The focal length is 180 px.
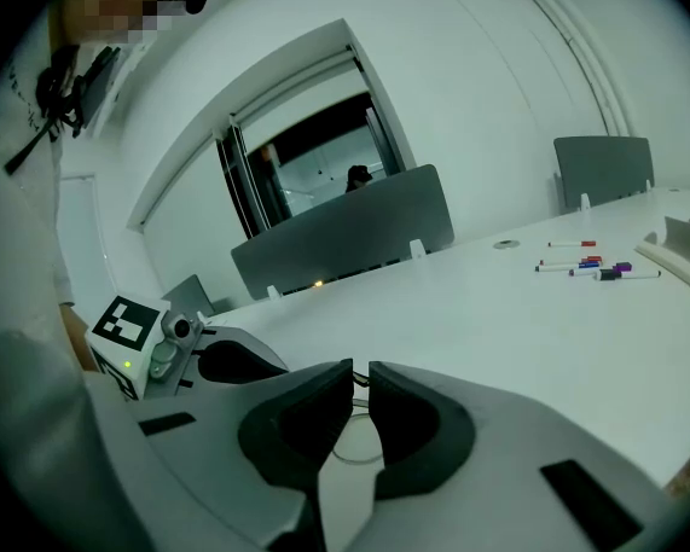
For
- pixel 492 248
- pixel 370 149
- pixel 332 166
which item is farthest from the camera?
pixel 332 166

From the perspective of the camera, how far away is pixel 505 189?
454mm

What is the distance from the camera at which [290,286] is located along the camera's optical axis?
27.15 inches

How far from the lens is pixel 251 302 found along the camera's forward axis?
107.2 centimetres

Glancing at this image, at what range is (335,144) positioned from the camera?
101.2cm

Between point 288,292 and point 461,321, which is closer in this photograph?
point 461,321

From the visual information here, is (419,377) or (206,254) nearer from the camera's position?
(419,377)

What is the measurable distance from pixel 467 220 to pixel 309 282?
23.13 inches

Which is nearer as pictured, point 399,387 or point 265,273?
point 399,387

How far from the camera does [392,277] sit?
1.547ft

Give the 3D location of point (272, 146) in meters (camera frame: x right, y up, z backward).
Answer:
(-0.523, 0.897, -1.083)

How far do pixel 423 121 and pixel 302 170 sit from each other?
0.889 meters

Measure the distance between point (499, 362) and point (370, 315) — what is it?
222 millimetres

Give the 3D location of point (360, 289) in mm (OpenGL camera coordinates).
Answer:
(41, -35, -477)

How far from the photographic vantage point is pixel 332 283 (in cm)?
63.3

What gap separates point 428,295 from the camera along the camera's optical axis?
31.4cm

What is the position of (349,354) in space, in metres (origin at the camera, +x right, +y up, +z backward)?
(0.006, -0.112, -0.249)

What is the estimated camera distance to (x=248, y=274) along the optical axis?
0.725m

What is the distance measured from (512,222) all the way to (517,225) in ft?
0.080

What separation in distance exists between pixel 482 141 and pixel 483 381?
27.70 inches

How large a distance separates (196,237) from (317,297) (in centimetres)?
108.6

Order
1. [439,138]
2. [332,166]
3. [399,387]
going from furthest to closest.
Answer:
[332,166]
[439,138]
[399,387]

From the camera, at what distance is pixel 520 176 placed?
1.395 ft
